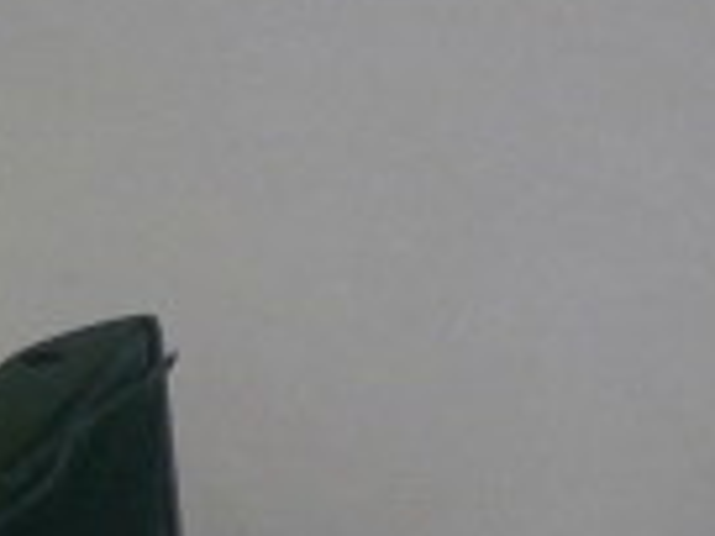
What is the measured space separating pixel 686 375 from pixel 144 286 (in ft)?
0.28

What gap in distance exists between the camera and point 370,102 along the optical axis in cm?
21.6

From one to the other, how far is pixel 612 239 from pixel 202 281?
0.232 feet

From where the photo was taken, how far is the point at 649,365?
0.18 metres

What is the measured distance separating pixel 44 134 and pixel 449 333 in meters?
0.07

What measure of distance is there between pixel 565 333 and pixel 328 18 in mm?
88

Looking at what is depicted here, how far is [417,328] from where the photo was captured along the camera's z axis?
0.587 ft

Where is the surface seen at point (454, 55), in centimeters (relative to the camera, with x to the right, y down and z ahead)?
(2.0, -4.3, 23.0)

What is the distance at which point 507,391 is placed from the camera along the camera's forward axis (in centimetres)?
17.2

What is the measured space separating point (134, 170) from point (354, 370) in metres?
0.05

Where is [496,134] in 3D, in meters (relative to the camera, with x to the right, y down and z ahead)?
(0.027, -0.025, 0.215)

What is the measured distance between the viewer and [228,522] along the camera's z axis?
0.498ft

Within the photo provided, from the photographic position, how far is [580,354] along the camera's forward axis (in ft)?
0.59

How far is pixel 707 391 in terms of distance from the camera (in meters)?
0.18

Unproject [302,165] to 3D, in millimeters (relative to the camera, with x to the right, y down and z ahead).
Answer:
(-9, -18, 202)

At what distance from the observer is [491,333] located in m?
0.18

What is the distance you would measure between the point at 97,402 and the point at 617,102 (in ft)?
0.54

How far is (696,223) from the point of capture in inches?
8.04
